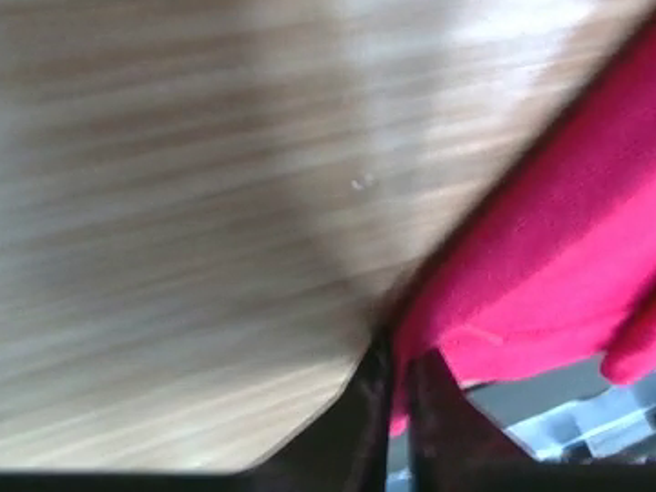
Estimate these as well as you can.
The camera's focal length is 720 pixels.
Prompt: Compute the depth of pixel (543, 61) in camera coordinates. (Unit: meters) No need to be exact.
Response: Roughly 0.07 meters from the viewpoint.

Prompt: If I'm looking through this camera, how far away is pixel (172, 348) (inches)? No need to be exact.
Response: It's roughly 4 inches from the lens.

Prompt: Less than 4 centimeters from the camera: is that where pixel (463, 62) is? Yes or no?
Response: no

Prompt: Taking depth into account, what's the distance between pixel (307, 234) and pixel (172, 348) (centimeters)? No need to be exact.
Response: The distance is about 3 centimeters.

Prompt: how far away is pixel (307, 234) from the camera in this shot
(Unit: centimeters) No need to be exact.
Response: Pixel (307, 234) sits about 9 centimeters away.

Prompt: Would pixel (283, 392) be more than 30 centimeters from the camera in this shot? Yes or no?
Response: no

